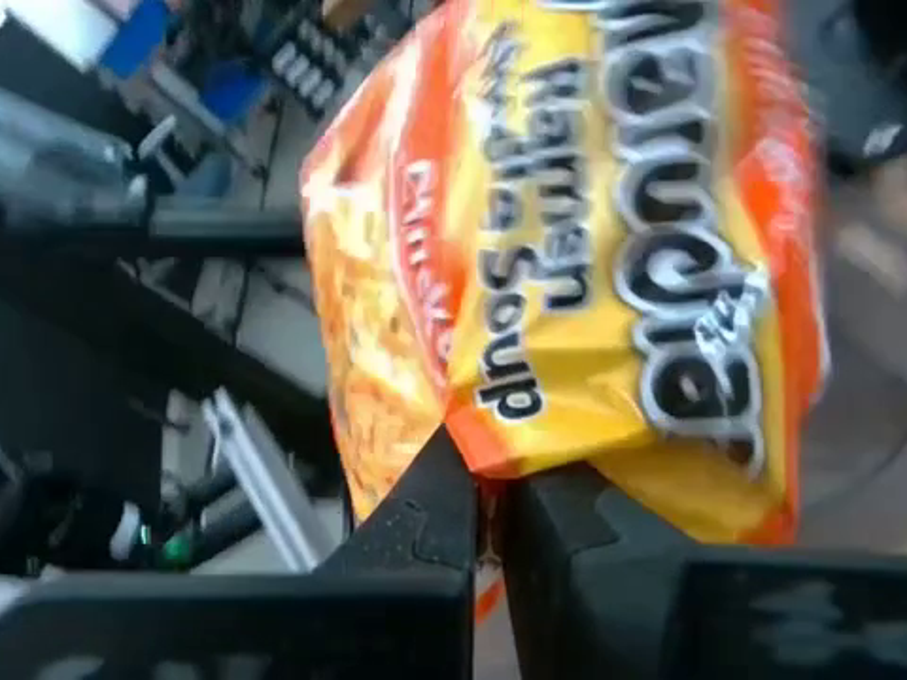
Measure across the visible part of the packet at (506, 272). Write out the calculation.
Physical size ≈ 8.9 cm
Endpoints: (312, 272), (817, 272)
Apparent size = 817 − 312 = 505 px
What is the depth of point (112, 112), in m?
3.155
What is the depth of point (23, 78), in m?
2.973
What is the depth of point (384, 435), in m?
0.108
